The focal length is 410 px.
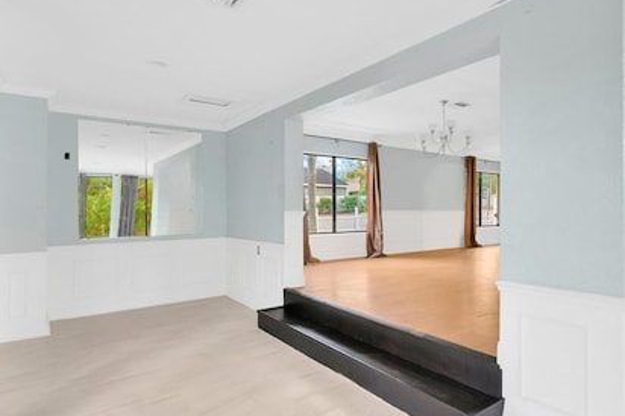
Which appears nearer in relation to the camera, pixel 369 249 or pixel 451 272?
pixel 451 272

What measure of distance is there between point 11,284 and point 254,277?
2.47 metres

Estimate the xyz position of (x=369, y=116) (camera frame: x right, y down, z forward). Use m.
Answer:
(0.89, -1.39, 6.11)

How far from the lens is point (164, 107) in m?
5.20

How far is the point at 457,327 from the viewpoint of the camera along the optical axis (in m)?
3.04

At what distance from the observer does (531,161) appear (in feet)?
6.89

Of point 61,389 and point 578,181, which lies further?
point 61,389

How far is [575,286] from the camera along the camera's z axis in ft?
6.28

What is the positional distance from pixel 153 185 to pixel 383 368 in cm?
416

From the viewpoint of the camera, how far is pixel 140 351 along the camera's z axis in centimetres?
392

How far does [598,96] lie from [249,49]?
250 cm

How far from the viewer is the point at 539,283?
207 cm

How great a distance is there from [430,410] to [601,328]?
1074mm

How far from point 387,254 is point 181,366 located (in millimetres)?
5211

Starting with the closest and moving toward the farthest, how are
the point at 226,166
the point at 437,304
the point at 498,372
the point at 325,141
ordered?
the point at 498,372
the point at 437,304
the point at 226,166
the point at 325,141

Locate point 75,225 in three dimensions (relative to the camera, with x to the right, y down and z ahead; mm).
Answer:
(-2840, 209, 5280)

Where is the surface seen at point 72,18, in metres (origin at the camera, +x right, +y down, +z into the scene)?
(-1.58, -1.26, 2.90)

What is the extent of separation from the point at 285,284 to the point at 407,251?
14.1 feet

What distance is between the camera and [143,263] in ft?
18.6

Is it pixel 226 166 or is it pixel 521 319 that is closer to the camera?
pixel 521 319

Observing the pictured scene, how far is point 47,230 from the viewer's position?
16.7ft

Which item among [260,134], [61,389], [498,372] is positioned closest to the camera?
[498,372]

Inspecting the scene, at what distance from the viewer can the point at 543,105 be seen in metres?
2.04
